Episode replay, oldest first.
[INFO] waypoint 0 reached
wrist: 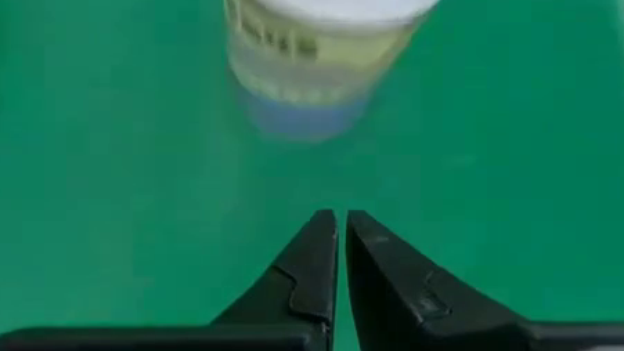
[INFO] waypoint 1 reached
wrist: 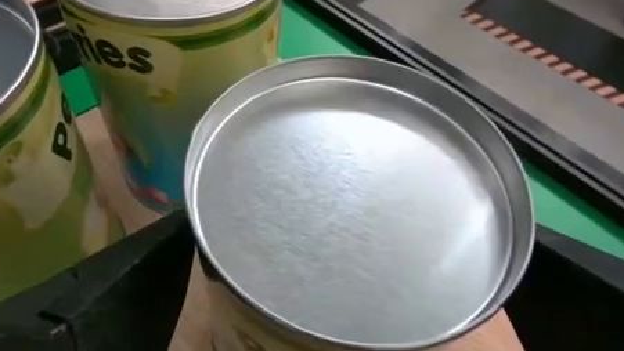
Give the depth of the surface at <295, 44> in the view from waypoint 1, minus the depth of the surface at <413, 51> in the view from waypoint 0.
26.2 cm

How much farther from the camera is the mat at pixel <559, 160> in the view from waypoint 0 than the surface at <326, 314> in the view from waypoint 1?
13.7 cm

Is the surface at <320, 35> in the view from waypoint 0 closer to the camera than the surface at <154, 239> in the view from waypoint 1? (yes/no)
No

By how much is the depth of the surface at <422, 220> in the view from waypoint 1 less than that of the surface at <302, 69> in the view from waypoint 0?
4.1 cm

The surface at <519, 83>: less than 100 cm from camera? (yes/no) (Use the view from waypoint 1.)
No

